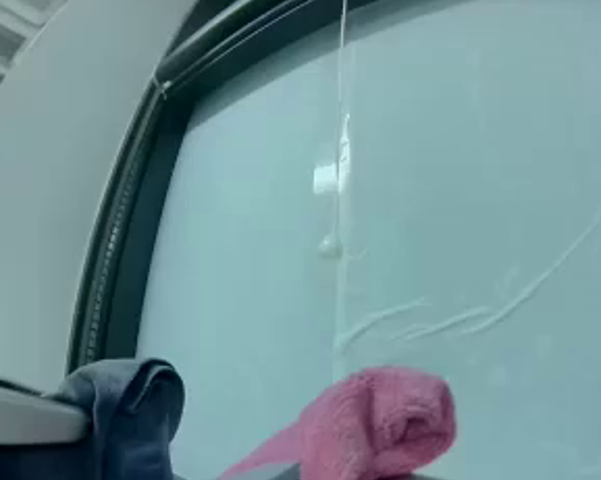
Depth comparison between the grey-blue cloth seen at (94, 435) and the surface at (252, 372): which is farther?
The surface at (252, 372).
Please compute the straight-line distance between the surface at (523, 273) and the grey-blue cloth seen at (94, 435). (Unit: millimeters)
Approximately 335 mm.
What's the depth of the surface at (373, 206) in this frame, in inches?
Approximately 12 in.
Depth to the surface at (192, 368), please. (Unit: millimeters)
Approximately 389 mm.
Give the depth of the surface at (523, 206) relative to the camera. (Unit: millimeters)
Approximately 224 mm.
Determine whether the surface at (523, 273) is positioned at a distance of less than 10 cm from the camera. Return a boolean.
False
